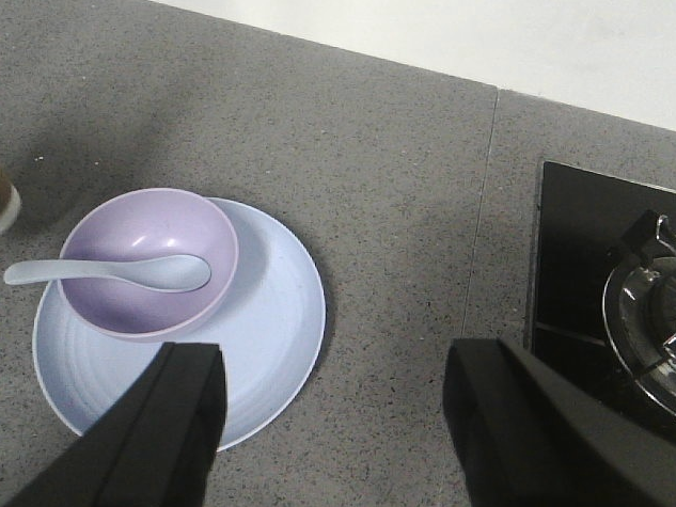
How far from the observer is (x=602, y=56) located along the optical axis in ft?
1.857

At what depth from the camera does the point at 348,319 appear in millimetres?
457

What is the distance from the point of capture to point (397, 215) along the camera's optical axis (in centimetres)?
51.9

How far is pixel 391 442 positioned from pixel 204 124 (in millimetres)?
368

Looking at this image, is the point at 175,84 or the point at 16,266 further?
the point at 175,84

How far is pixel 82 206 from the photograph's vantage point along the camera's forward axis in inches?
19.45

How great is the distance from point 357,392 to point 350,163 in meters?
0.239

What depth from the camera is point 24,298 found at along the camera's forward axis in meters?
0.444

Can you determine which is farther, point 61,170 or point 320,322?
point 61,170

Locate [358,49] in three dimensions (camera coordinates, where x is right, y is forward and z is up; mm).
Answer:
(25, 640, 250)

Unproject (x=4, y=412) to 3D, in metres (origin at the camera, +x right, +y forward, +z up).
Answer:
(-0.246, 0.398, -0.118)

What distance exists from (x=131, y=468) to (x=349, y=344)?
0.374 m

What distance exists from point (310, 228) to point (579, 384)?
26.7cm

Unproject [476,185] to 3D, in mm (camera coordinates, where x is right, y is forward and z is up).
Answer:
(145, 550, 72)

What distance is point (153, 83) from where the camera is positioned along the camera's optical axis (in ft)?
1.921

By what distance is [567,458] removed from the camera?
0.262ft

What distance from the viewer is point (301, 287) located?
452 millimetres

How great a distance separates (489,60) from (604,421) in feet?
1.948

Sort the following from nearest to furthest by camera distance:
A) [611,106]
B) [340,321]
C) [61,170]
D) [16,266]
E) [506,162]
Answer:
[16,266] < [340,321] < [61,170] < [506,162] < [611,106]

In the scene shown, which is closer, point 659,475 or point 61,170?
point 659,475

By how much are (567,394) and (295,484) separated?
33.8 centimetres

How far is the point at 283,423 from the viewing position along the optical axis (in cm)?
40.9

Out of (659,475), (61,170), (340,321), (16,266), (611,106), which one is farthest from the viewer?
(611,106)
